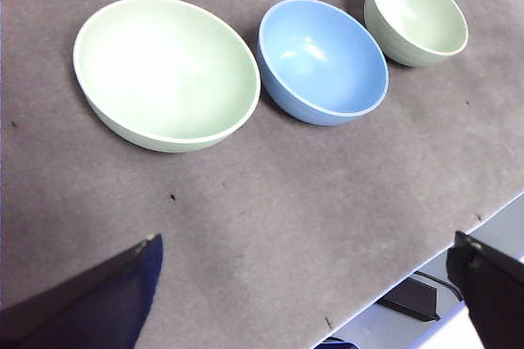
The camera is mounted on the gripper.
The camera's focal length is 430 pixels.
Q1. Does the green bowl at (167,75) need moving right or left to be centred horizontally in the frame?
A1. right

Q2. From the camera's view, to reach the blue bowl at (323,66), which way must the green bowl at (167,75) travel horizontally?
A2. right

